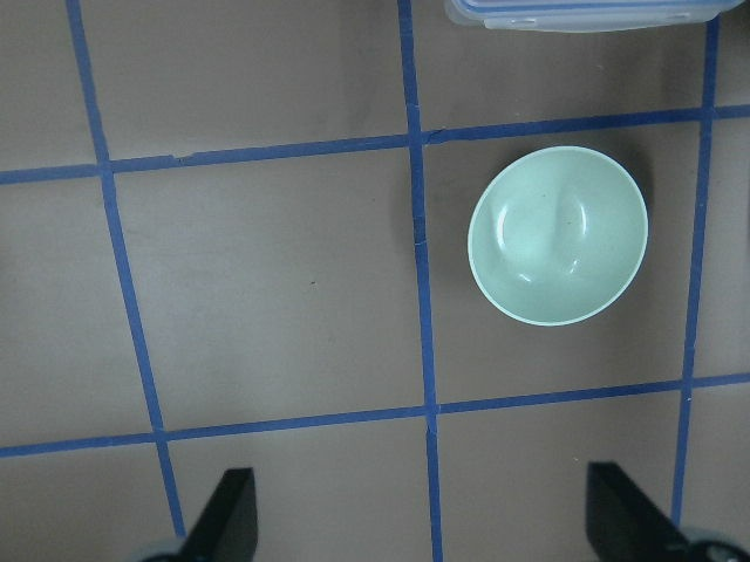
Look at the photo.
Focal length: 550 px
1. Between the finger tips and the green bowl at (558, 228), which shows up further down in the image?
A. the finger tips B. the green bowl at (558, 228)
A
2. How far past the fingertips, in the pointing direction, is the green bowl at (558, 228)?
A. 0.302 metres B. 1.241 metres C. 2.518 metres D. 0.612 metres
A
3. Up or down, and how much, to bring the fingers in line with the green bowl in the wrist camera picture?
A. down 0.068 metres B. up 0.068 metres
B
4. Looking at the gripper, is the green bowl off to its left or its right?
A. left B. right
B
